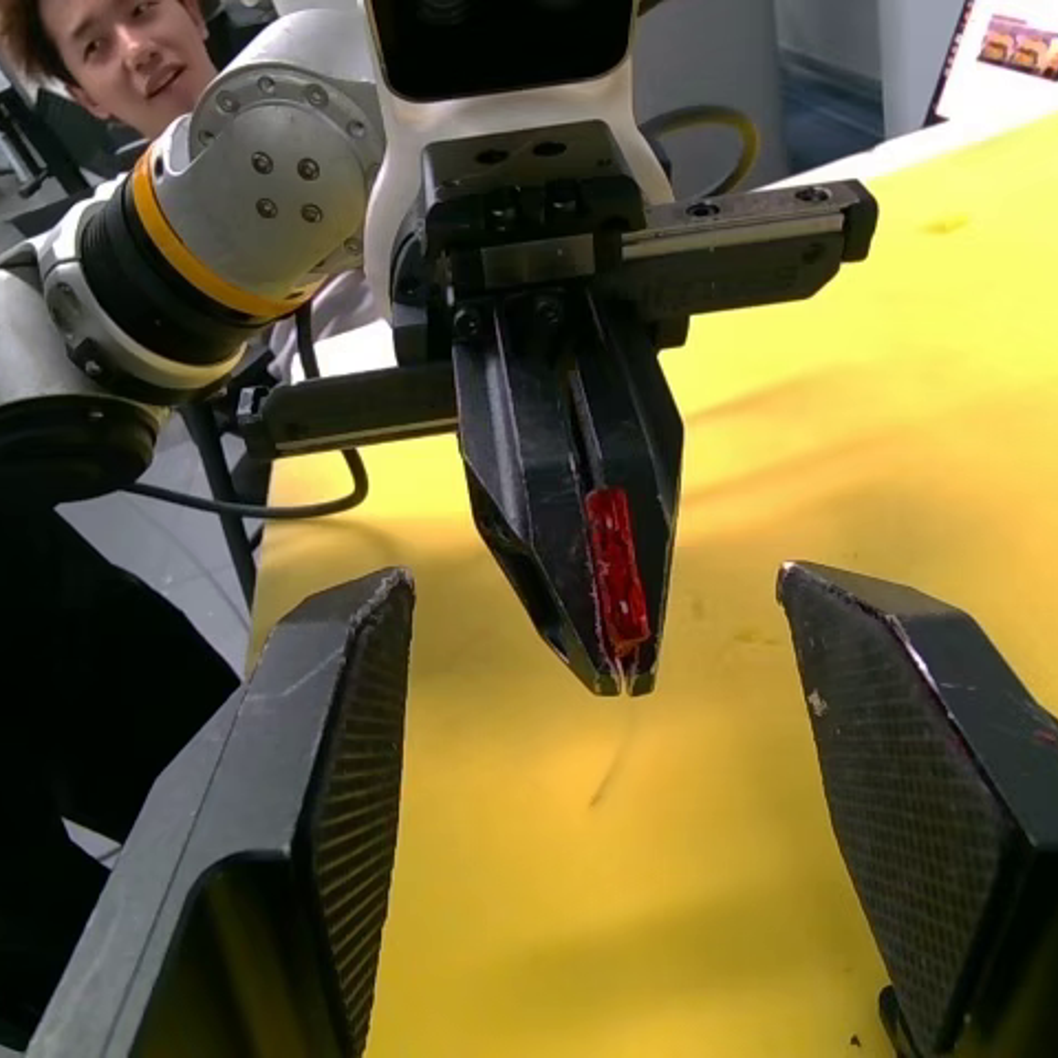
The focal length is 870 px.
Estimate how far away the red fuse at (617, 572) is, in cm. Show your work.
Real size ≈ 2.3 cm
Endpoints: (604, 487), (630, 657)
Size in the image = sqrt((630 - 604)^2 + (657 - 487)^2) = 172 px
Distance = focal length * real size / size in the image = 870 * 2.3 / 172 = 11.6 cm
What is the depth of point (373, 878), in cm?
7.5
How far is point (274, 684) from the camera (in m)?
0.07
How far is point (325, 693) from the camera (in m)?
0.07
